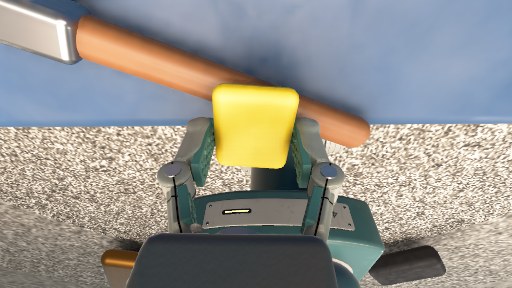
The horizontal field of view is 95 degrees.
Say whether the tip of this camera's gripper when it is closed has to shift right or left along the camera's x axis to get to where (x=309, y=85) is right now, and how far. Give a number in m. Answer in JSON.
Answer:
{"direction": "right", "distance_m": 0.033}

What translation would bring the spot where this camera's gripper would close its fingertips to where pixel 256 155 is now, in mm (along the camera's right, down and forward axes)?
(2, 8, 5)

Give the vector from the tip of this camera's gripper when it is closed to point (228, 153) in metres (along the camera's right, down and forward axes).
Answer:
(-0.013, 0.007, 0.005)

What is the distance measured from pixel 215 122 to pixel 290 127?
3.6 cm

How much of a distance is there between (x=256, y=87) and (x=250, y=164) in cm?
4.5

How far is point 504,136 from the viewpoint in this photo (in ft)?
4.106

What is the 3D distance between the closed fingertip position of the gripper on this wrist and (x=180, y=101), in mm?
57

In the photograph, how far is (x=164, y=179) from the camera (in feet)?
0.298

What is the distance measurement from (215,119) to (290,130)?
3.7cm

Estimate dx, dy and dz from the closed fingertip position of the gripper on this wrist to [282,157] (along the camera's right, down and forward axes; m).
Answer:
(0.016, 0.009, 0.007)

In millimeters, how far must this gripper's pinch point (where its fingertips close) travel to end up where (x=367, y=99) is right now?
76

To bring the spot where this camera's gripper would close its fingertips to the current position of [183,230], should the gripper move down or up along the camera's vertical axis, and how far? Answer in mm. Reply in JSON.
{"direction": "down", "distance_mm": 31}

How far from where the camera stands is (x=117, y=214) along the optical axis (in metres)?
1.853

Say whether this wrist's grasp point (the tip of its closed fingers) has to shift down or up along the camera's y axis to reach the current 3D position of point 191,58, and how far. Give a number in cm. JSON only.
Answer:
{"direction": "up", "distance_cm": 4.0}

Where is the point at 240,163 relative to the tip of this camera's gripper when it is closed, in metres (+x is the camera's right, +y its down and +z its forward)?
(-0.007, 0.013, 0.010)

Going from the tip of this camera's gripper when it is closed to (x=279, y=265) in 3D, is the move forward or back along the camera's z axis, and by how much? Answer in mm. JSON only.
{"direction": "back", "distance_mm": 85}

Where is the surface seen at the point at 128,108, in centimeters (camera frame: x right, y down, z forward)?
(-8.1, -2.3, 15.0)

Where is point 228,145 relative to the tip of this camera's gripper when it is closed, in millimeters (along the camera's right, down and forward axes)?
(-12, 3, 1)

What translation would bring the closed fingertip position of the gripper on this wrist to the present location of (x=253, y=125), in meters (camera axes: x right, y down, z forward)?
(0.000, -0.007, -0.008)

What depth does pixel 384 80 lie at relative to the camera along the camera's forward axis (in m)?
0.134
